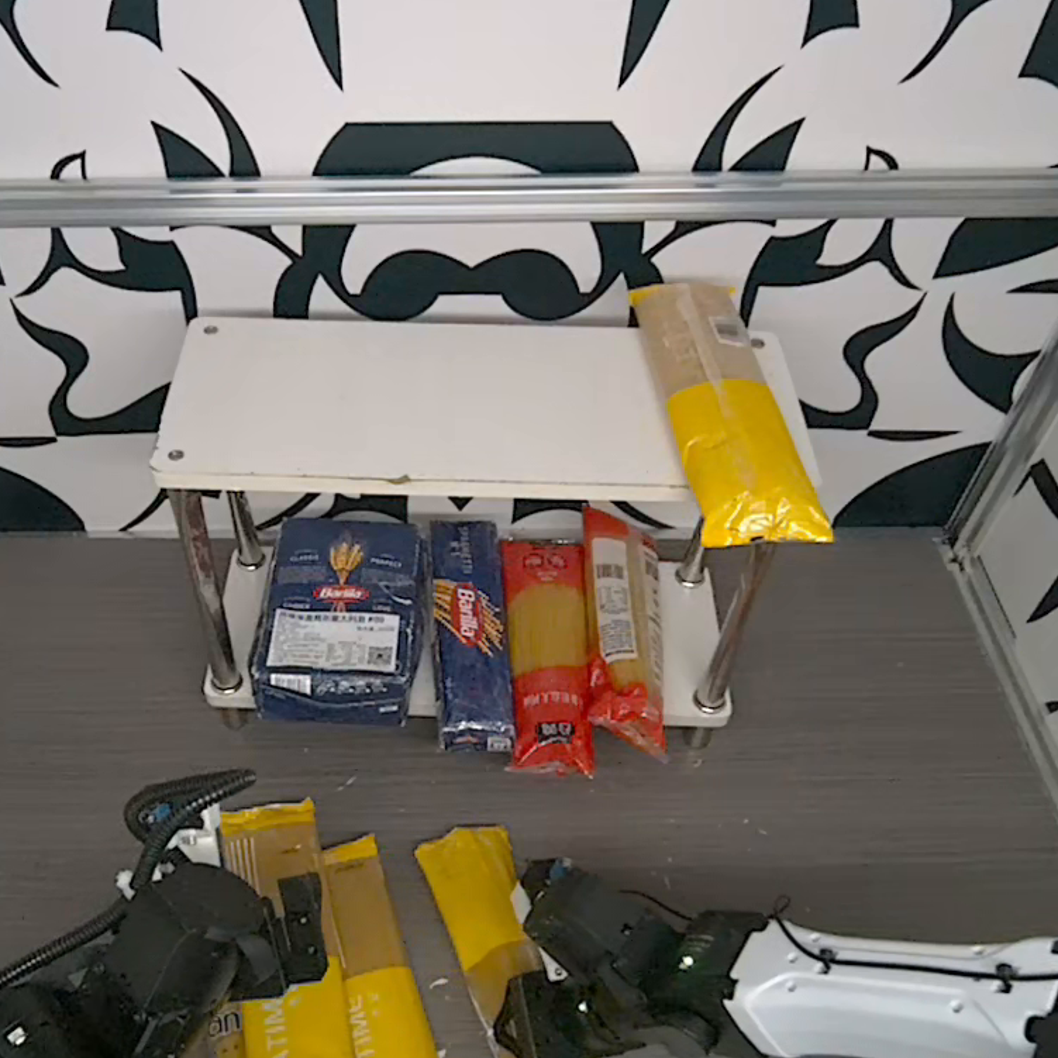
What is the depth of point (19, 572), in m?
1.221
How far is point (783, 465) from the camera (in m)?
0.765
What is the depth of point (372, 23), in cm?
85.1
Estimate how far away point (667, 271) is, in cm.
103.6
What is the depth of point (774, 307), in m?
1.059
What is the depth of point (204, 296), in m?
1.047
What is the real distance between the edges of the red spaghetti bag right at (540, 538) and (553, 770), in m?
0.265
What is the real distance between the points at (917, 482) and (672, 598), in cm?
34.8
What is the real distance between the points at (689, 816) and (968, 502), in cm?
54.4
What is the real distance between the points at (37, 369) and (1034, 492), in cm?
106.9
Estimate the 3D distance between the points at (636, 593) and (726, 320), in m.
0.278
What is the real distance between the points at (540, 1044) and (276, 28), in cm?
80.7
